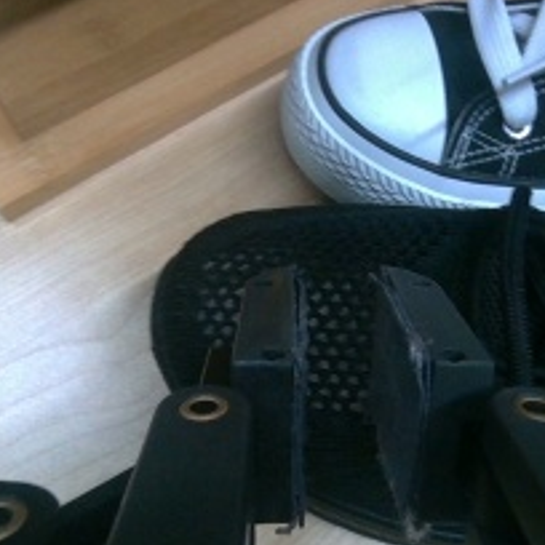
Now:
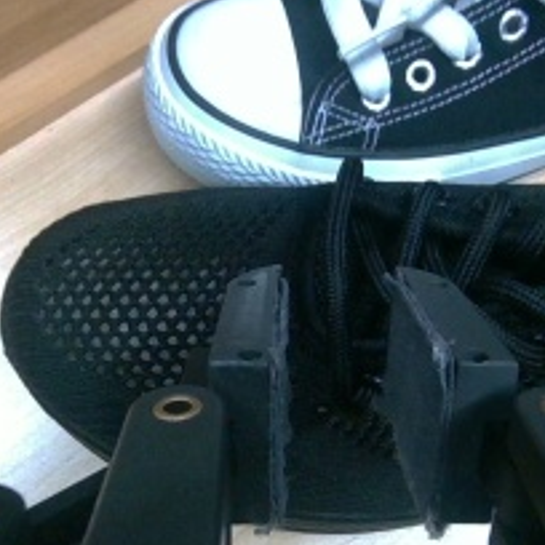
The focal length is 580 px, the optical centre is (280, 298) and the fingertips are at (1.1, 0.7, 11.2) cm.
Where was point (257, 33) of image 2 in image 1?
[407, 56]
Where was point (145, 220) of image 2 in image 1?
[303, 231]
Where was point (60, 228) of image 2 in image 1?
[214, 232]
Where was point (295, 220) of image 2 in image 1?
[460, 243]
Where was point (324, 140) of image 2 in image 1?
[464, 164]
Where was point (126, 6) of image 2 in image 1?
[262, 19]
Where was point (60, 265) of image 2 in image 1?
[219, 269]
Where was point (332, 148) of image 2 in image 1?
[470, 172]
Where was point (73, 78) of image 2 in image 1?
[205, 86]
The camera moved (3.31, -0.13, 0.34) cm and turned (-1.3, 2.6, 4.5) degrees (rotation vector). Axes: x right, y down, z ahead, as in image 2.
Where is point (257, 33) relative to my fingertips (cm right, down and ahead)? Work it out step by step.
Same point in image 1: (407, 56)
Lens distortion: small
Without the rotation = (407, 56) rotated by (1.3, -2.6, -4.5) degrees = (361, 34)
Shift in x = 361 - 257 = 104 px
Pixels from centre = 361 - 280 = 81 px
Depth = (focal length * move right - pixels from centre * move ahead) / shift = (580 * 3.31 - 81 * 0.34) / 104 = (1919.8 - 27.54) / 104 = 1892.26 / 104 = 18.2 cm
Right of the camera = (x - centre x) * depth / focal length = (257 - 280) * 18.2 / 580 = -0.7 cm
Down from the camera = (y - centre y) * depth / focal length = (33 - 298) * 18.2 / 580 = -8.3 cm
Offset = (right, down, depth) - fingertips = (-0.7, -8.3, 18.2) - (1.1, 0.7, 11.2) = (-1.8, -9.0, 7.0) cm
Between the fingers? no
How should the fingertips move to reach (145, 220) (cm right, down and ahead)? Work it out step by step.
Same point in image 1: (303, 231)
Lens distortion: small
Without the rotation = (303, 231) rotated by (1.3, -2.6, -4.5) degrees = (271, 217)
Shift in x = 271 - 145 = 126 px
Pixels from centre = 271 - 280 = -9 px
Depth = (focal length * move right - pixels from centre * move ahead) / shift = (580 * 3.31 - (-9) * 0.34) / 126 = (1919.8 - (-3.06)) / 126 = 1922.86 / 126 = 15.3 cm
Right of the camera = (x - centre x) * depth / focal length = (145 - 280) * 15.3 / 580 = -3.6 cm
Down from the camera = (y - centre y) * depth / focal length = (220 - 298) * 15.3 / 580 = -2.1 cm
Offset = (right, down, depth) - fingertips = (-3.6, -2.1, 15.3) - (1.1, 0.7, 11.2) = (-4.7, -2.8, 4.1) cm
Between the fingers? no
